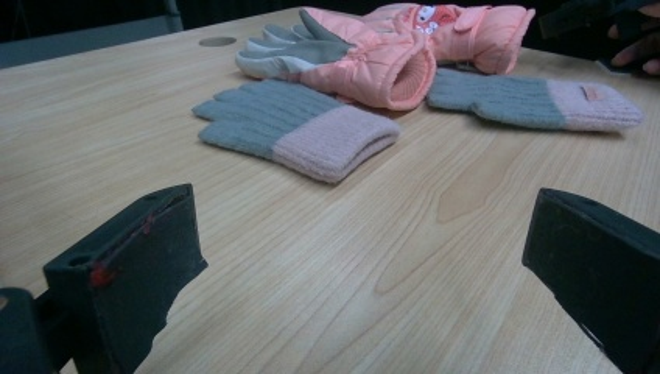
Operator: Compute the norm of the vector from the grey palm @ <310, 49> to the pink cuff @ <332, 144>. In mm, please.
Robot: 137 mm
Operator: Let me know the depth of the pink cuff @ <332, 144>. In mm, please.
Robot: 220 mm
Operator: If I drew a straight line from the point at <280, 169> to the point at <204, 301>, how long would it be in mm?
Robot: 101 mm
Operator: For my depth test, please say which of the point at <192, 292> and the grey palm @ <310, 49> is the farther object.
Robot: The grey palm @ <310, 49>
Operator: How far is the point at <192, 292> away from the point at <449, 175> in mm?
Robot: 163 mm
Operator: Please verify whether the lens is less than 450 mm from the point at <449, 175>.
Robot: Yes
